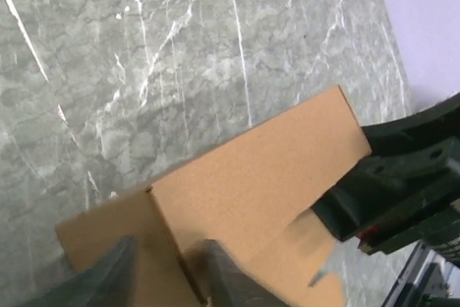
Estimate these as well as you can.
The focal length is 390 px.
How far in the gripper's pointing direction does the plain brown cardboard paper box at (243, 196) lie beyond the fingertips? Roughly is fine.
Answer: Roughly 3 centimeters ahead of the tips.
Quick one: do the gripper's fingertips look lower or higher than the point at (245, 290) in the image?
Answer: The gripper's fingertips are higher in the image.
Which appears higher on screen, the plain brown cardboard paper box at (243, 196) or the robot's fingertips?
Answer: The plain brown cardboard paper box at (243, 196) is higher in the shot.
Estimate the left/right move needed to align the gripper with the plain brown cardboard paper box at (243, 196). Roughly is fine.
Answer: It comes to 3 centimeters right.
